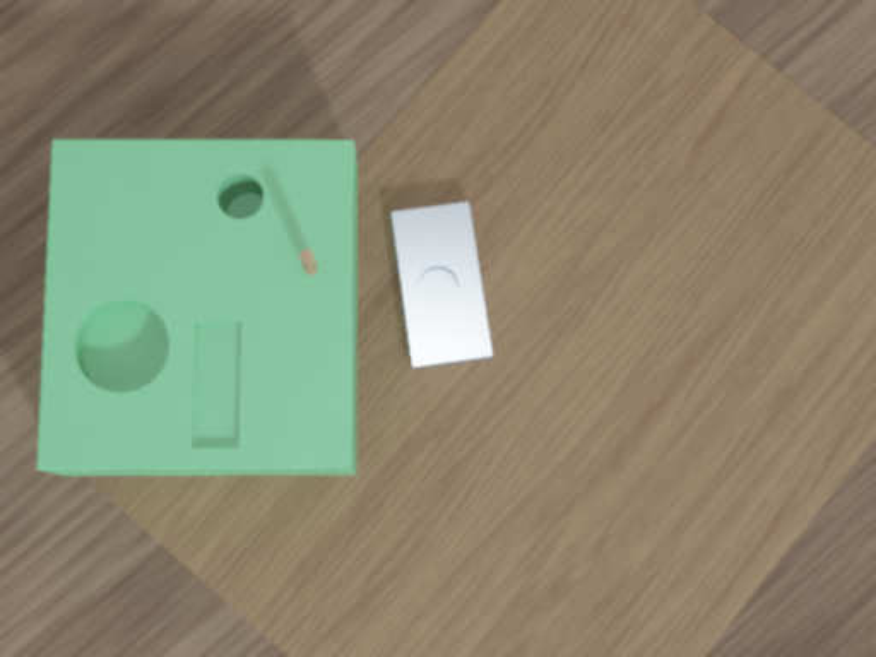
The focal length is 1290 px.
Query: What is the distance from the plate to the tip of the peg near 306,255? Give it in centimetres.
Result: roughly 2.5 centimetres
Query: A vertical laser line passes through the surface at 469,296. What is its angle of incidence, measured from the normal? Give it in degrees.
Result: roughly 0°
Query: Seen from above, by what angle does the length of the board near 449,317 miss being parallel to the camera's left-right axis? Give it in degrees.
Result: roughly 82°
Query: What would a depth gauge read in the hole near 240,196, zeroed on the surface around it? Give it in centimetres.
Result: roughly 3.0 centimetres
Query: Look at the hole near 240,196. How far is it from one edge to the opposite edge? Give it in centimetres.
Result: roughly 2.0 centimetres
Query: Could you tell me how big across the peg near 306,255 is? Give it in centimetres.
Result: roughly 0.6 centimetres
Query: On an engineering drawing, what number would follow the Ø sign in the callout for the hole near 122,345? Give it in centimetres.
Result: roughly 3.9 centimetres
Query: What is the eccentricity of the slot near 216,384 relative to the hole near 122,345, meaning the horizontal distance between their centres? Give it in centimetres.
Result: roughly 4.2 centimetres
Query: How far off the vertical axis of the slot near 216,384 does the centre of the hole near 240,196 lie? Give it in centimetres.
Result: roughly 8.0 centimetres
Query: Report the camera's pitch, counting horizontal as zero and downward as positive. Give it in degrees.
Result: roughly 80°
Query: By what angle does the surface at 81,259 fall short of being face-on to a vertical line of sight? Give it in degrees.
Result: roughly 0°
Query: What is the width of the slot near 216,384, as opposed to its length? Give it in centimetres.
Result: roughly 1.9 centimetres
